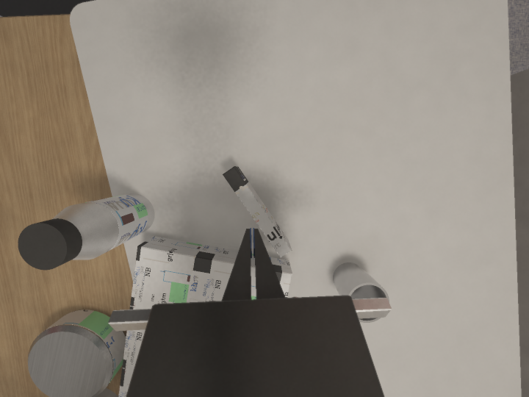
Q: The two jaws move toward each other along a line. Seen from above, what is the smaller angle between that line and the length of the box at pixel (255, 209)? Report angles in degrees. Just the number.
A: 57
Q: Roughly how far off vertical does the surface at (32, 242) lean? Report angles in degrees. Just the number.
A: 90
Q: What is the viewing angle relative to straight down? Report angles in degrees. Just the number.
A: 7
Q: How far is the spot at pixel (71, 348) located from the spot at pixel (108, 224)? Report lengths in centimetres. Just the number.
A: 15.6
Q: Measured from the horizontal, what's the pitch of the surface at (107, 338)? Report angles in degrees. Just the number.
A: 90
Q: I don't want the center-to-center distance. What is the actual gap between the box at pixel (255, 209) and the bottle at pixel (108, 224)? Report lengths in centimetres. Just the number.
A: 8.6
